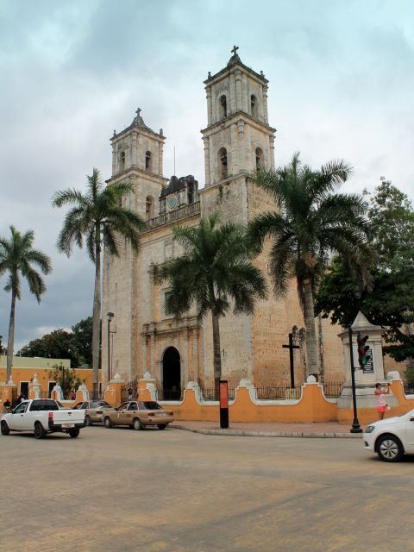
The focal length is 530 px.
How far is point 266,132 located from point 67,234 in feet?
50.5

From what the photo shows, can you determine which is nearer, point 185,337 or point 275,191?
point 275,191

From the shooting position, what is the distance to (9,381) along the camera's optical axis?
119 ft

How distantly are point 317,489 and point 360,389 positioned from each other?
41.4 feet

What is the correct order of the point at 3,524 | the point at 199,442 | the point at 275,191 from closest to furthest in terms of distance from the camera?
the point at 3,524, the point at 199,442, the point at 275,191

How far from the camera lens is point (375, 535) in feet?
16.7

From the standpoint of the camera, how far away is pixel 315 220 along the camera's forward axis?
68.3 feet

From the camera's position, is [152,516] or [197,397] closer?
[152,516]

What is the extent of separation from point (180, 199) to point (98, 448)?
27.1 metres

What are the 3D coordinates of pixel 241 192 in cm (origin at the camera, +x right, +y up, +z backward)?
(204, 499, -3188)

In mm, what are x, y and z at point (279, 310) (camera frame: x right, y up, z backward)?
(4322, -2096, -31922)

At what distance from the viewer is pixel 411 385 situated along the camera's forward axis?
26.8 m

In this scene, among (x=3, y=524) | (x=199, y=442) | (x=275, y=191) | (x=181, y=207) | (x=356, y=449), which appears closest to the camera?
(x=3, y=524)

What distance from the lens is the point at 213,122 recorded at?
35344mm

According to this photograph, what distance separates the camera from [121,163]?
43188mm

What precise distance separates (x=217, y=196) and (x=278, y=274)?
13.0m

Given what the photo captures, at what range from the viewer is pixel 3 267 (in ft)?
118

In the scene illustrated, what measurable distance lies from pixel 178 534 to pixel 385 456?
580cm

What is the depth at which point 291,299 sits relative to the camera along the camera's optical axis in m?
34.3

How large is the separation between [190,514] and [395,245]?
20.8m

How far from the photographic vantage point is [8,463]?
10.8 meters

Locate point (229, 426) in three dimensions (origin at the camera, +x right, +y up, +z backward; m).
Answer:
(0.87, -5.73, -20.23)

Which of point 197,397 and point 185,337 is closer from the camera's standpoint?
point 197,397
